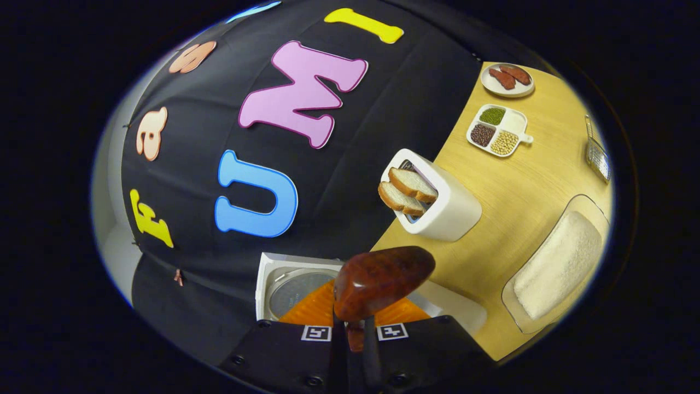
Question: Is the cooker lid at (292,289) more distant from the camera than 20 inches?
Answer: No.

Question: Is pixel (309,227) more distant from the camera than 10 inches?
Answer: Yes.

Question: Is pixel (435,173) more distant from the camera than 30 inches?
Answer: No.

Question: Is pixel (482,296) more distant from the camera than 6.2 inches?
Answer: Yes.

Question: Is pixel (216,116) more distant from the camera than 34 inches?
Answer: No.

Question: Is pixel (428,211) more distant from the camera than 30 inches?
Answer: No.

